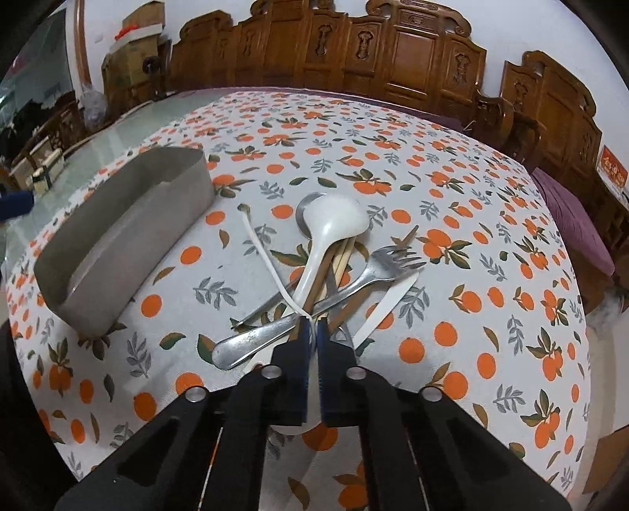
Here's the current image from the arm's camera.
- Looking at this photo, what's the depth of the white plastic fork at (271, 271)? Report lengths in centimeters. A rough figure will do.
- It's 19 cm away.
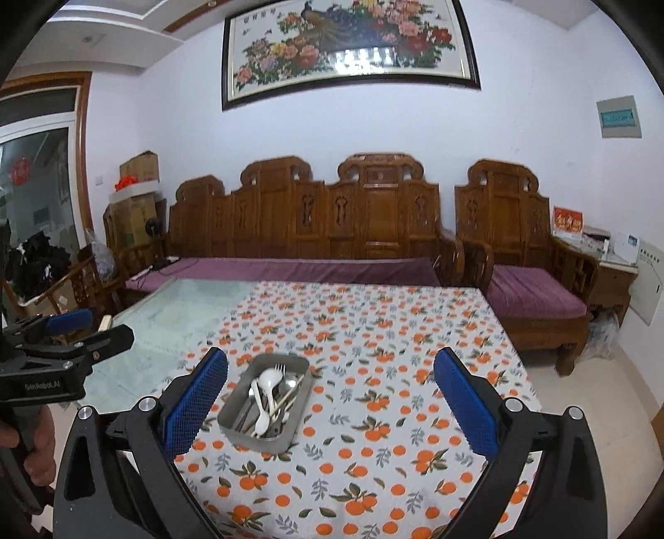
- Looking at this photo, what's the depth of the spot at (499, 275)? Report lengths in centimeters. A rough figure will do.
- It's 115 cm away.
